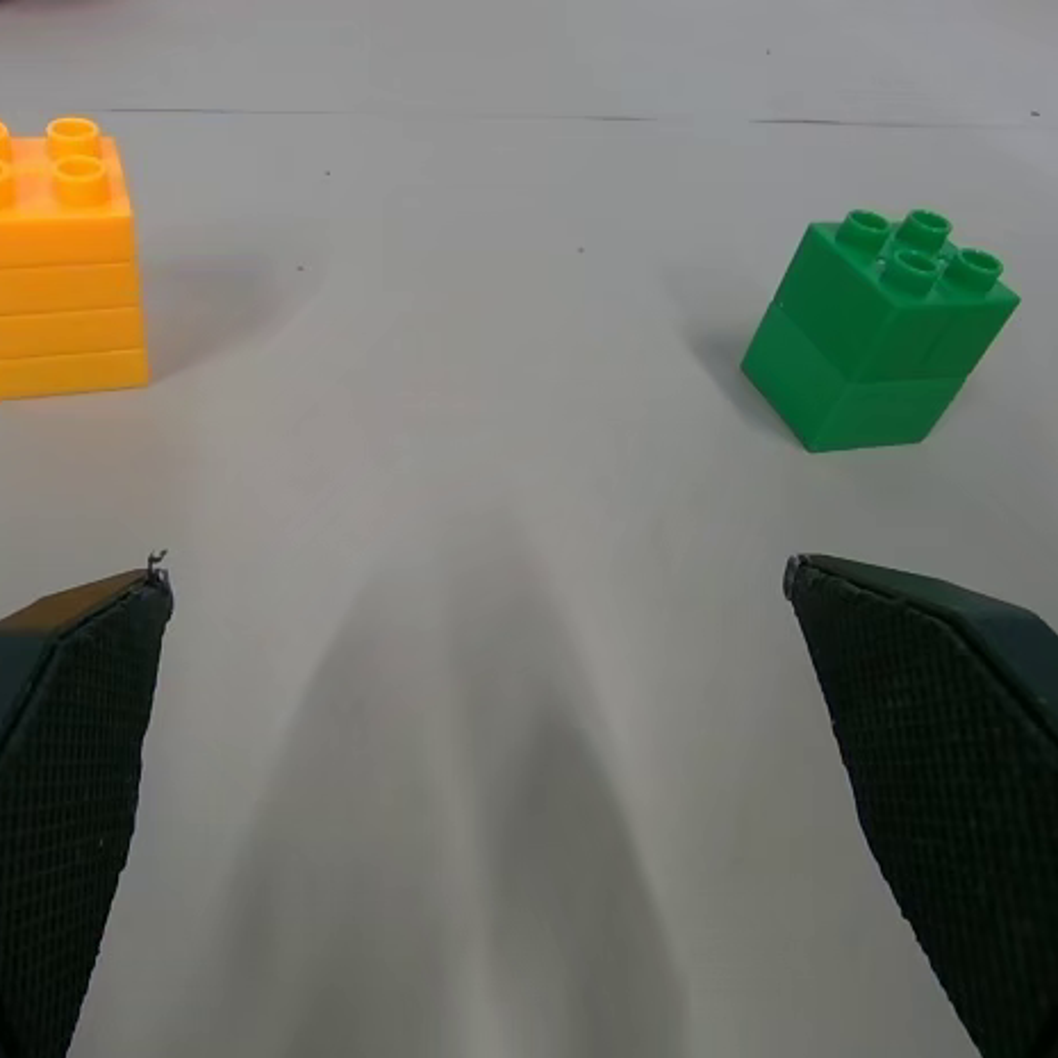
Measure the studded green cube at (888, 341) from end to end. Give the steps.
Actual size ≈ 4.4 cm
Opposite edges: (787, 271), (957, 389)
Size in the image = √((957 - 787)² + (389 - 271)²) = 207 px
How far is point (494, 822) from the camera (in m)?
0.129
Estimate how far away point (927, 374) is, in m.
0.186
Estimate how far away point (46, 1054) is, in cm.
6.6
